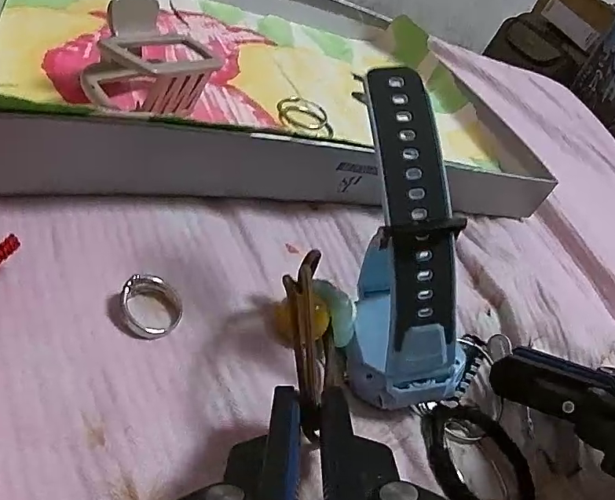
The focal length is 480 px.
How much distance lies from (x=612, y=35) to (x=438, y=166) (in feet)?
4.919

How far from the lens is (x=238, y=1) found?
0.361m

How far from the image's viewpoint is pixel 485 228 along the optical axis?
277 mm

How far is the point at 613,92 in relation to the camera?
1157mm

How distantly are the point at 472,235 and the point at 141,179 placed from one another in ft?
0.589

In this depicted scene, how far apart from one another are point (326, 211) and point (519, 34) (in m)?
1.542

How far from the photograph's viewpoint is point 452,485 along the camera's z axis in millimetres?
134

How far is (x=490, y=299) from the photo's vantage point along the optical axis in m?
0.227

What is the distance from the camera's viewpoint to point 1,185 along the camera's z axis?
0.141m

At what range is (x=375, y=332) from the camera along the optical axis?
0.165m

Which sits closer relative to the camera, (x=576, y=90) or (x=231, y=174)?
(x=231, y=174)

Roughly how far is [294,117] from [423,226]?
6.16 inches

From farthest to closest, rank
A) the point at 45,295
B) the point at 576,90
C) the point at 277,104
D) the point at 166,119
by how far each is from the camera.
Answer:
the point at 576,90 > the point at 277,104 > the point at 166,119 > the point at 45,295

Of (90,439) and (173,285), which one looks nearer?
(90,439)

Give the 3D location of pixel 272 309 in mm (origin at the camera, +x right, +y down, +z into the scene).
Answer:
(-12, 20, 166)

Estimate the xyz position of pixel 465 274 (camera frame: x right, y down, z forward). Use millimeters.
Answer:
(78, 12, 231)

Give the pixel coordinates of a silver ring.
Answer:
(150, 305)

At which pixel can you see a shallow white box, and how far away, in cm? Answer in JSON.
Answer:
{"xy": [236, 167], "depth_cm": 18.0}

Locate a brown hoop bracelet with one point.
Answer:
[308,311]

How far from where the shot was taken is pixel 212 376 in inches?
5.29
